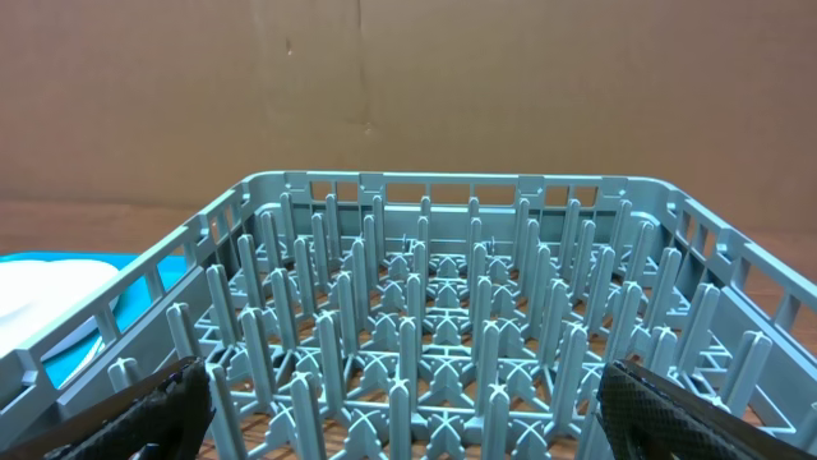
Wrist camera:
Question: How far is the rack at <434, 320> beyond where the jaws currently end, along the gripper axis? Use mm.
Answer: about 235 millimeters

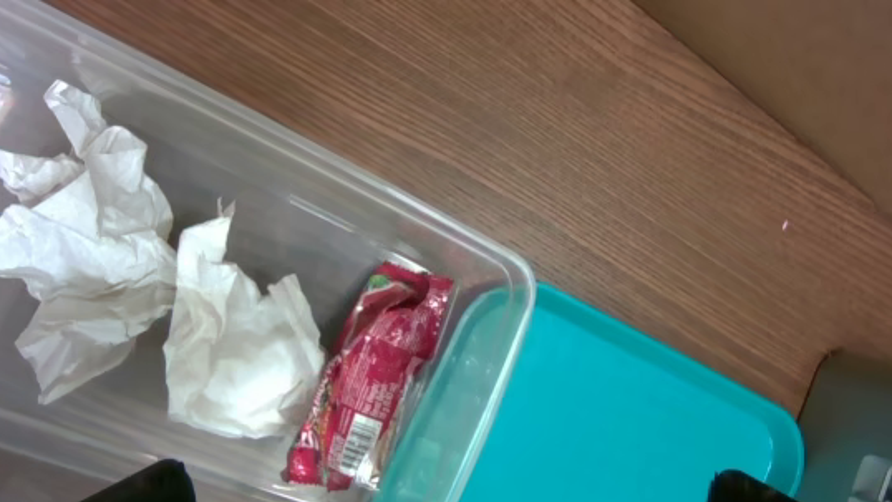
Question: How far is the red wrapper at <370, 380> beyond where the jaws currently end, along the gripper axis? Use mm.
Answer: about 180 millimeters

